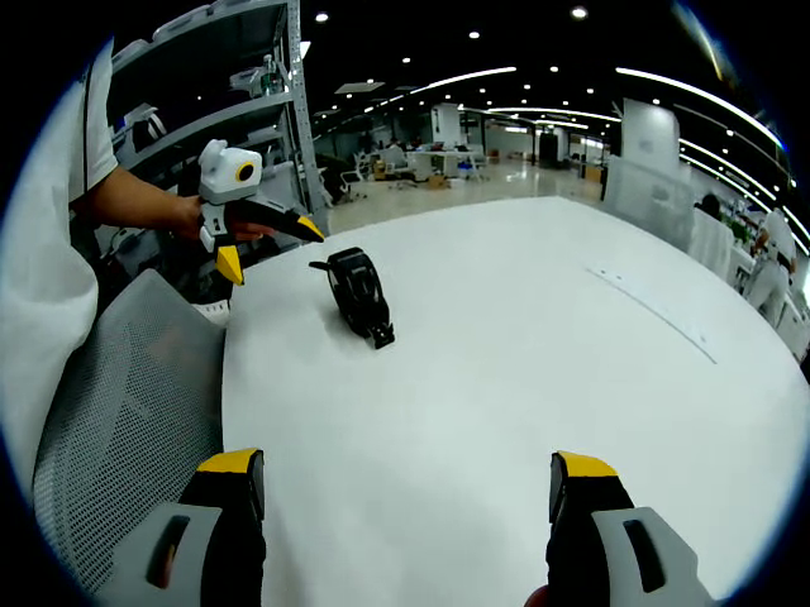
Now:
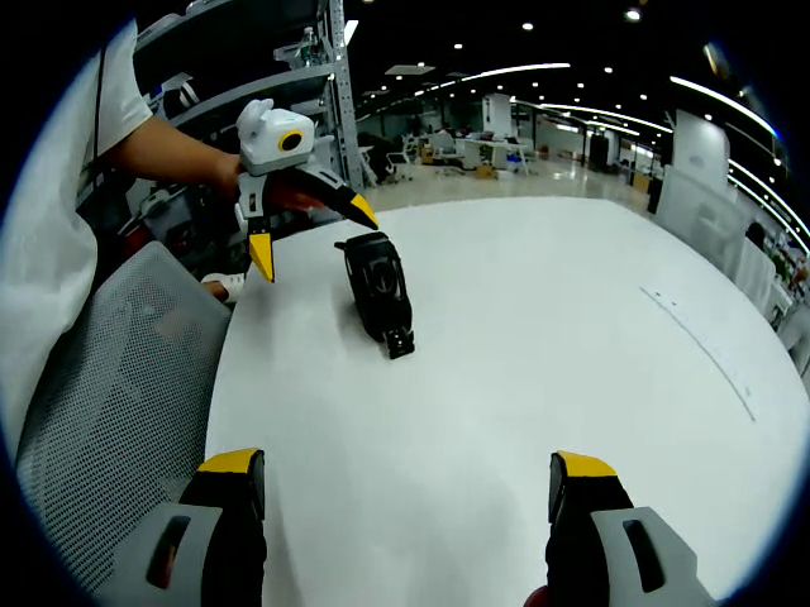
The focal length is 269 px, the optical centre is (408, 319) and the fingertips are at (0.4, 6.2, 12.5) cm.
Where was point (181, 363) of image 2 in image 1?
[184, 382]
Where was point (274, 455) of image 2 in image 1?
[274, 458]
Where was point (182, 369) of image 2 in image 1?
[186, 388]
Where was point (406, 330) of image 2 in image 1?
[386, 324]
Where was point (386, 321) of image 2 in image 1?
[369, 319]
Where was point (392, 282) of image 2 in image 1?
[372, 287]
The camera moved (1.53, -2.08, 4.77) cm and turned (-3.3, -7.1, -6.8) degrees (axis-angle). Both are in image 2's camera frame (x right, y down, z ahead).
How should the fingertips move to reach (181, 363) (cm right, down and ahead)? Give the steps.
In image 1: (184, 382)
Lens distortion: too large to triangulate
Depth ~ 21.2 cm
Right of the camera ~ -24.7 cm
Down from the camera ~ 4.7 cm
From the fingertips = (right, down, depth) - fingertips = (-24.7, 4.7, 21.2) - (0.4, 6.2, 12.5) = (-25.1, -1.5, 8.7) cm
Would the fingertips close on that exact spot? no
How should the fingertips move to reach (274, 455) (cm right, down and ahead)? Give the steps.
In image 1: (274, 458)
Lens distortion: too large to triangulate
Depth ~ 16.6 cm
Right of the camera ~ -10.2 cm
Down from the camera ~ 10.3 cm
From the fingertips = (right, down, depth) - fingertips = (-10.2, 10.3, 16.6) - (0.4, 6.2, 12.5) = (-10.6, 4.1, 4.1) cm
Would the fingertips close on that exact spot? no
